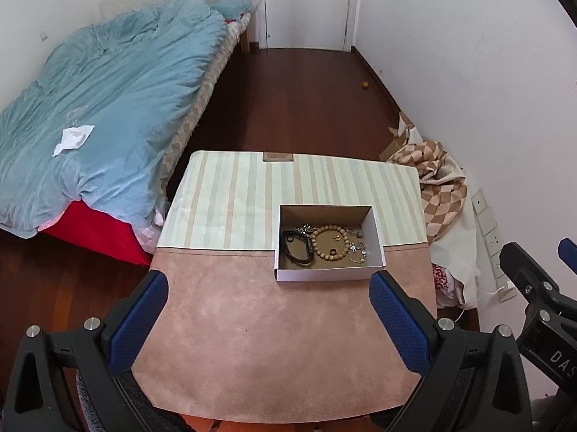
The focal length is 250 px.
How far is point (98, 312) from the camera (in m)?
0.762
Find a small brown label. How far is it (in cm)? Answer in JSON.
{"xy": [268, 157], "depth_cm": 59.9}
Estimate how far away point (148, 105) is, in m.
0.544
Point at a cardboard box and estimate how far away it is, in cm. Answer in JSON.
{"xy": [357, 218], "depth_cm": 45.7}
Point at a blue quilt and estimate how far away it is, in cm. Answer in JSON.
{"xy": [126, 76], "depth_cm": 68.7}
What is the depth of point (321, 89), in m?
1.625
